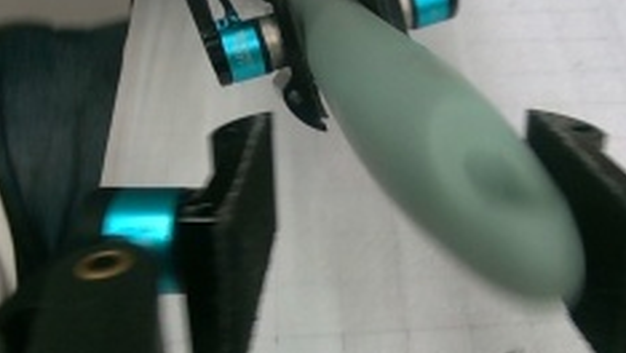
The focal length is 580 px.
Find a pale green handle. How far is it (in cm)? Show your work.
Position in the image: (440, 148)
Edges: (385, 189), (479, 95)
Apparent size = sqrt((479 - 385)^2 + (189 - 95)^2) = 133 px
Actual size ≈ 2.0 cm
Distance = focal length * actual size / apparent size = 580 * 2.0 / 133 = 8.7 cm
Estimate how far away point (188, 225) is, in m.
0.075
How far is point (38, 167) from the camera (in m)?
0.353
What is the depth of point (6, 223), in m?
0.328
